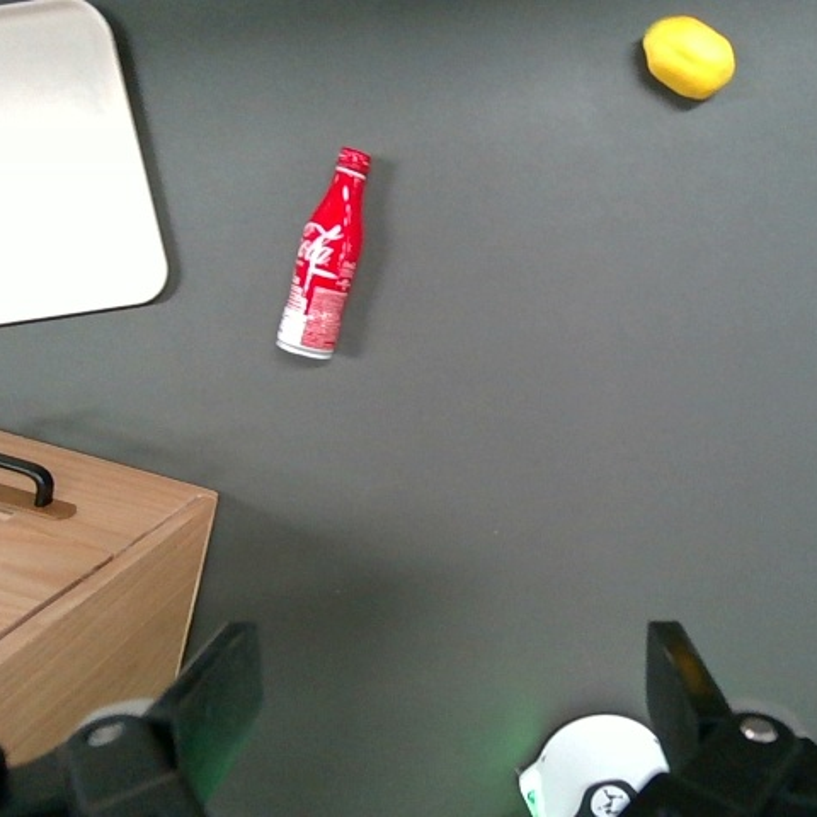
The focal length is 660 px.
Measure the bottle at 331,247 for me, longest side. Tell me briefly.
7.3 inches end to end.
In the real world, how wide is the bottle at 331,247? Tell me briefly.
2.0 inches, roughly.
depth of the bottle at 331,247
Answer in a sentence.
I'd say 22.5 inches.
